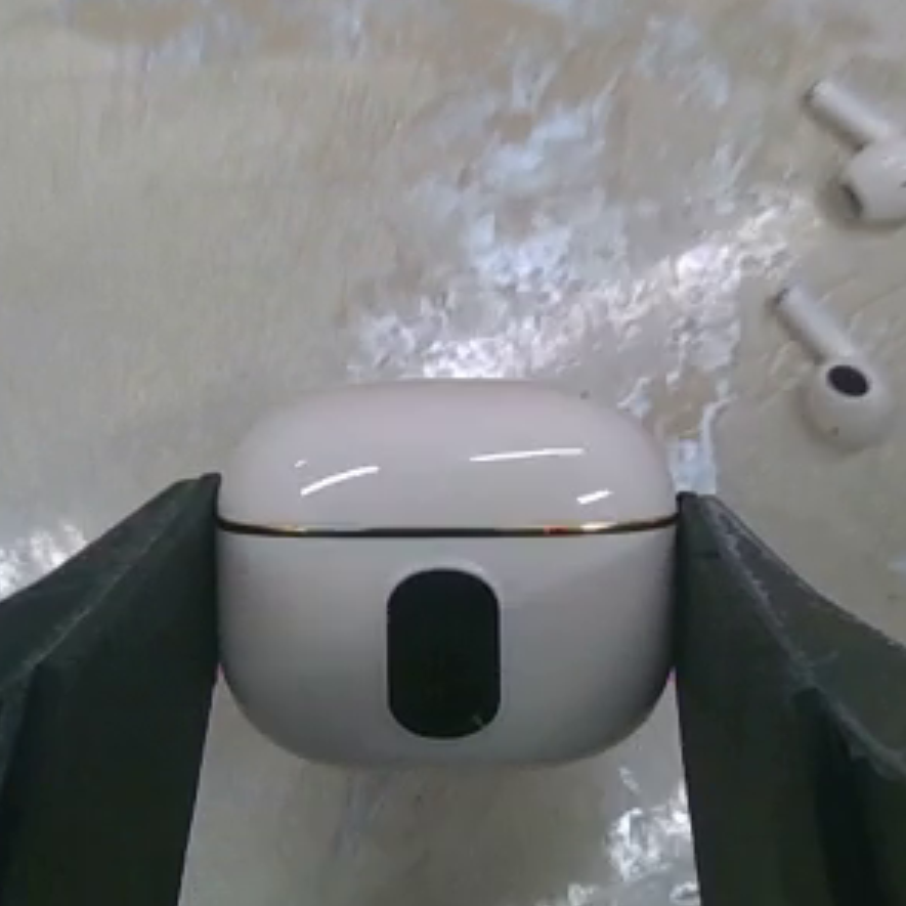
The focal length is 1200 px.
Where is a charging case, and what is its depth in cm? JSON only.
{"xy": [443, 563], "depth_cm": 12.9}
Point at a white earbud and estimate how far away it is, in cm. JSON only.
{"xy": [895, 179], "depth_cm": 21.7}
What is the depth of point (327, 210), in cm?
21.7
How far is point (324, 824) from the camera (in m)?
0.194
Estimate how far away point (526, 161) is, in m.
0.223
